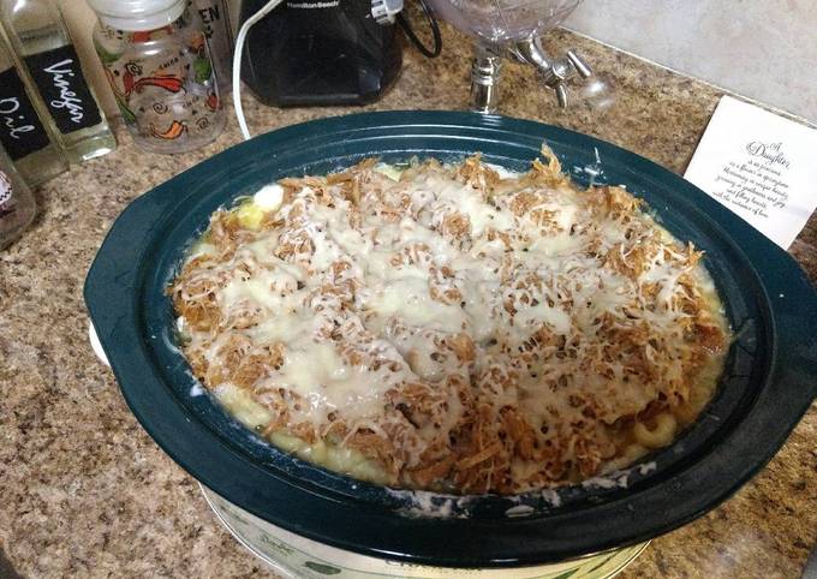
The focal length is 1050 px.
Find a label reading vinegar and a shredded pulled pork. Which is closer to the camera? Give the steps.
Label reading vinegar: pixel (64, 88), depth: about 71.0 cm
Shredded pulled pork: pixel (452, 320), depth: about 57.2 cm
Compare the depths: 57.2 < 71.0
Answer: shredded pulled pork
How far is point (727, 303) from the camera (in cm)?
58.3
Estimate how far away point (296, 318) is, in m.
0.575
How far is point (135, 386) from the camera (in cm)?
52.1
